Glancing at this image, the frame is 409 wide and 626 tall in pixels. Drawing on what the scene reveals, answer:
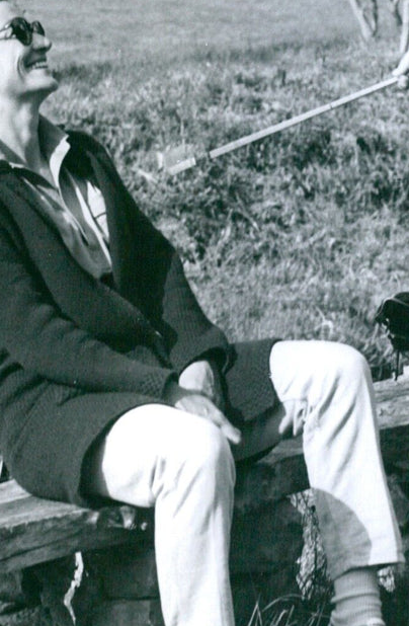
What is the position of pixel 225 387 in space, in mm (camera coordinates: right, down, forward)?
(46, 162, 3568)

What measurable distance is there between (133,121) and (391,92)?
113 cm

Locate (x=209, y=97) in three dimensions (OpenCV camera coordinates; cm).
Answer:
(2, -89, 668)

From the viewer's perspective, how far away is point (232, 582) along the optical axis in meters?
3.65

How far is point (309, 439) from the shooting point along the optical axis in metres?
3.44

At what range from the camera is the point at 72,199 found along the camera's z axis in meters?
3.63

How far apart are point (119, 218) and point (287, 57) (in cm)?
349

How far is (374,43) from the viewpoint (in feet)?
23.2

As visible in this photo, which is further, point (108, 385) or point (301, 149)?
point (301, 149)

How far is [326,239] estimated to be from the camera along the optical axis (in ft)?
20.3

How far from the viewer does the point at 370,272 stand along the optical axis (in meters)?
5.99

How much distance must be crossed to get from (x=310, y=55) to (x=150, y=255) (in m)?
3.45

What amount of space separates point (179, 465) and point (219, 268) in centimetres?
296

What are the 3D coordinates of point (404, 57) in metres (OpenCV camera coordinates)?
(0.45, -0.58, 3.66)

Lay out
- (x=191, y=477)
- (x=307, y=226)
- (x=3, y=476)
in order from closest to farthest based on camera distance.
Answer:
(x=191, y=477), (x=3, y=476), (x=307, y=226)

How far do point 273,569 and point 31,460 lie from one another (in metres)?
0.68

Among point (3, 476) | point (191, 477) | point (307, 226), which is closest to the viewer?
point (191, 477)

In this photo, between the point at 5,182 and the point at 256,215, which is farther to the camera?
the point at 256,215

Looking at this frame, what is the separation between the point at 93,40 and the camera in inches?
267

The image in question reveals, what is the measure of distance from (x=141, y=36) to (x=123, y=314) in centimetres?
356

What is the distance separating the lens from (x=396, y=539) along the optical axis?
3323 millimetres

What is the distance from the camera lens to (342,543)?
3.32m
